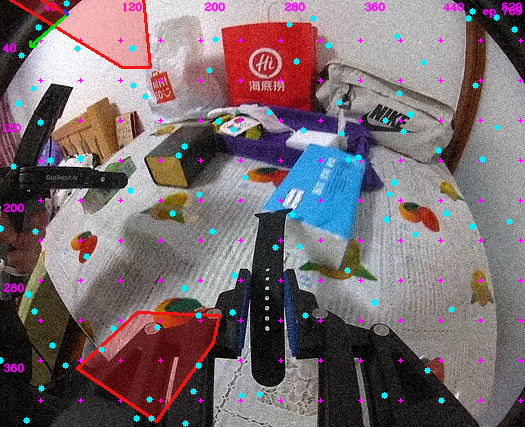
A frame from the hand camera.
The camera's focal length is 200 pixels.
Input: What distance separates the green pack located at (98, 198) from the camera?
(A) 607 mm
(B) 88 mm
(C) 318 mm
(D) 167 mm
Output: D
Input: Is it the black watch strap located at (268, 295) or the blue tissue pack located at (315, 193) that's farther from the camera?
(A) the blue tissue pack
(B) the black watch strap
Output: A
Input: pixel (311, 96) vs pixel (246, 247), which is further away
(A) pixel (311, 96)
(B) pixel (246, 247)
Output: A
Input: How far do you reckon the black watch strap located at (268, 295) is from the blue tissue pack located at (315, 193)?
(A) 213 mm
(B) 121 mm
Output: B
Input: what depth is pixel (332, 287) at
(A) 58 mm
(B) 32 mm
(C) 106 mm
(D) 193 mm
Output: D
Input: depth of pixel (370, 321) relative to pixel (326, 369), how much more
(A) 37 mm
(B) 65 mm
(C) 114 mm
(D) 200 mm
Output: C
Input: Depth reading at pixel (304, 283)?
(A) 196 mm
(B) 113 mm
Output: A
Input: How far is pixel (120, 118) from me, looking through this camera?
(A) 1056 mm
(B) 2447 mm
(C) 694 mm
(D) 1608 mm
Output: C
